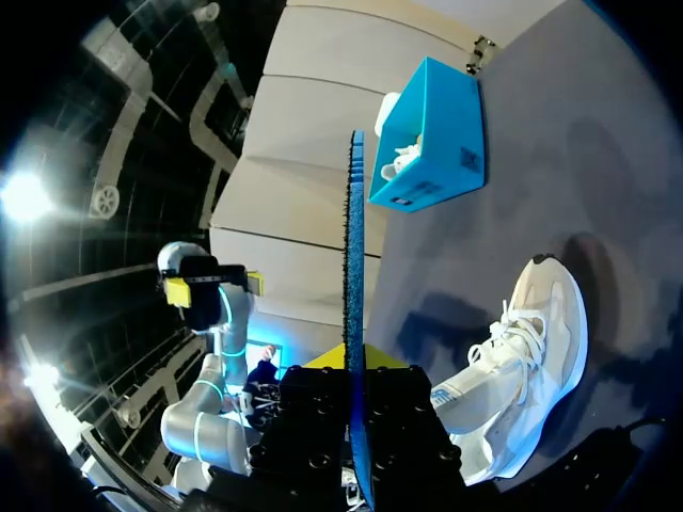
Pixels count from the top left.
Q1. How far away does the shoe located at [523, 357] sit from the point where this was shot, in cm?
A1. Roughly 14 cm from the viewpoint.

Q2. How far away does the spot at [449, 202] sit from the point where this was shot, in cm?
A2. Roughly 47 cm from the viewpoint.

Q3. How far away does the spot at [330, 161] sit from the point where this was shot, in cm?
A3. Roughly 179 cm from the viewpoint.

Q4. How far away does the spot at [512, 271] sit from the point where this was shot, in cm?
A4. Roughly 27 cm from the viewpoint.

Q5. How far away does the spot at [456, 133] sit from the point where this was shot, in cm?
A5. Roughly 34 cm from the viewpoint.

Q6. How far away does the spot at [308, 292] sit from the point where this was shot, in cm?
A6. Roughly 181 cm from the viewpoint.

